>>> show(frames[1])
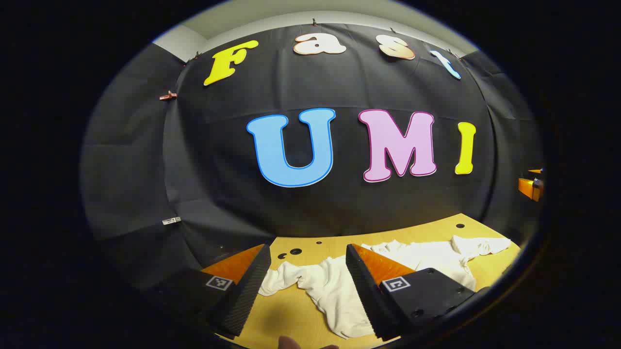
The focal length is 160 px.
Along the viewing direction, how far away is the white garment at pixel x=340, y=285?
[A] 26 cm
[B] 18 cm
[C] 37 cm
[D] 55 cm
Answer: C
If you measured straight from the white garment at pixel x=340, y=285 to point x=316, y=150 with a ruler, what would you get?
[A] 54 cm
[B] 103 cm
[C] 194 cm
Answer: A
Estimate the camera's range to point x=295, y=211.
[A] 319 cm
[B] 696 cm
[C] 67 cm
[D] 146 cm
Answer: C
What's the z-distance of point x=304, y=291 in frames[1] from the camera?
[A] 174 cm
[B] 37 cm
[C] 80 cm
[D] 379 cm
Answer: B
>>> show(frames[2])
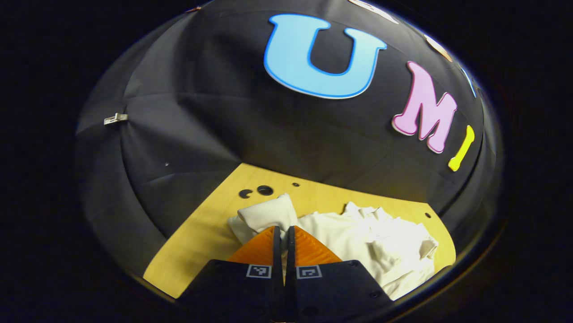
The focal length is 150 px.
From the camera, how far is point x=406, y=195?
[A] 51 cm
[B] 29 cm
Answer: A
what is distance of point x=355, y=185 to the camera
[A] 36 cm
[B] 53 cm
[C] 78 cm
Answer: B
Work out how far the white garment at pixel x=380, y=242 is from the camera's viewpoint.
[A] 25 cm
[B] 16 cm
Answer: A
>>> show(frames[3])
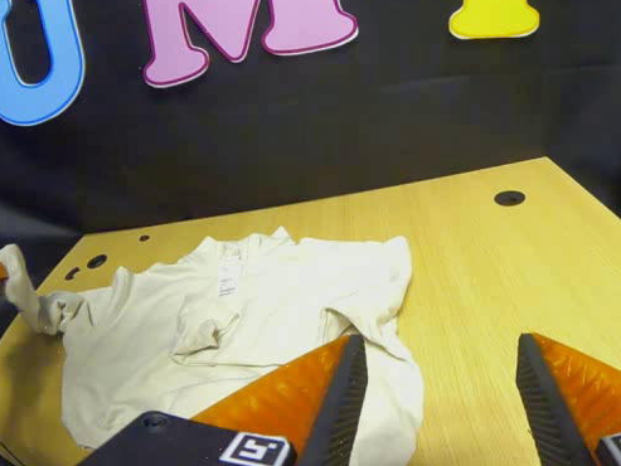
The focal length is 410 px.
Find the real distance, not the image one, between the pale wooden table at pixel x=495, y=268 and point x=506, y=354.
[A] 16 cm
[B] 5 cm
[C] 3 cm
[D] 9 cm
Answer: A
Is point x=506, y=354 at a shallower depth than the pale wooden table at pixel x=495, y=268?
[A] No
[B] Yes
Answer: B
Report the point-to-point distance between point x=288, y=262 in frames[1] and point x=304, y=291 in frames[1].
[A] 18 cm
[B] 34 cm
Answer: A
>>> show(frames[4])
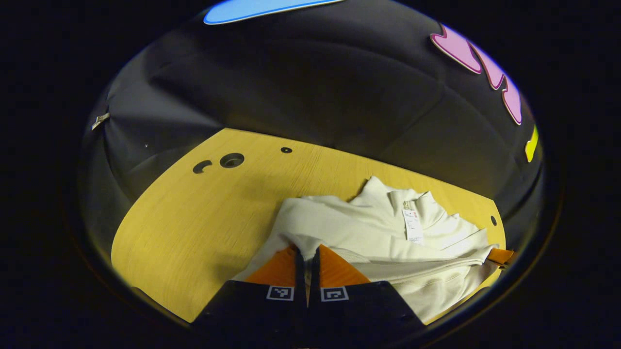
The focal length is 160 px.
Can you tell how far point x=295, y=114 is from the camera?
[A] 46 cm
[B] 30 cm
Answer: B
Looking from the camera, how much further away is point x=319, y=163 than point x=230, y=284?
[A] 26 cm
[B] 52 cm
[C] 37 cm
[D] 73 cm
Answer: A
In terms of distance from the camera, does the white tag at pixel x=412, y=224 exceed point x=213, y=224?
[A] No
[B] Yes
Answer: B
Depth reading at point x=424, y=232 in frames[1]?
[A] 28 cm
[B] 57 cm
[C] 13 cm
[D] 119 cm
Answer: B
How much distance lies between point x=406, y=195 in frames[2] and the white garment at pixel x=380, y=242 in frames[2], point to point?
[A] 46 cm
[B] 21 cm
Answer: A
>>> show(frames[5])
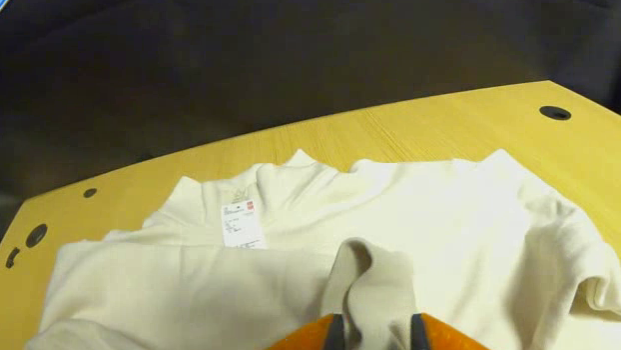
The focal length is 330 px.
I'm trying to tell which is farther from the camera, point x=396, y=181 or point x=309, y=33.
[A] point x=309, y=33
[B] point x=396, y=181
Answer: A
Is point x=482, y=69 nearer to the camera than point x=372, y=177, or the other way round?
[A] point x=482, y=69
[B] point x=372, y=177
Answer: B
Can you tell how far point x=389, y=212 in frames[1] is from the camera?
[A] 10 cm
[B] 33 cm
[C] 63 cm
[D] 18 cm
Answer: C
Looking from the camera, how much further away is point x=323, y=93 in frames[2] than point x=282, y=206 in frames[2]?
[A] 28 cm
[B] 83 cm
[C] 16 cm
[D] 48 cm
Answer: C
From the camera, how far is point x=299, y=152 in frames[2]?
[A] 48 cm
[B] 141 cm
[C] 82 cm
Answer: A
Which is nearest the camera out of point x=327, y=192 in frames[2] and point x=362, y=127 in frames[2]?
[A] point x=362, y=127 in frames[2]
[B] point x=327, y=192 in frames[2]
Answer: A
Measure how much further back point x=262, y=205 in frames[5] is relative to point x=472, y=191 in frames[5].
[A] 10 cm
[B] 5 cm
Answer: B
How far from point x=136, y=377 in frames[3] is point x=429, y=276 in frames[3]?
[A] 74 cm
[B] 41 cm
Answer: B
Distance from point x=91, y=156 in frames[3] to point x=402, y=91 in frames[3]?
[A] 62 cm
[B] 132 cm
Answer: A
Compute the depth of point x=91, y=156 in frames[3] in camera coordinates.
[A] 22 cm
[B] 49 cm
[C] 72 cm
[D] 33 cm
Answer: C
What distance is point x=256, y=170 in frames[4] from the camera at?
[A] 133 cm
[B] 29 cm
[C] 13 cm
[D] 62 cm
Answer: B
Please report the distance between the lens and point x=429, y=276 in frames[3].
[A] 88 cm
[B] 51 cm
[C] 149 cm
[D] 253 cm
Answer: B
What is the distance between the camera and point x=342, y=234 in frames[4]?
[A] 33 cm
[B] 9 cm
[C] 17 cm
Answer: C
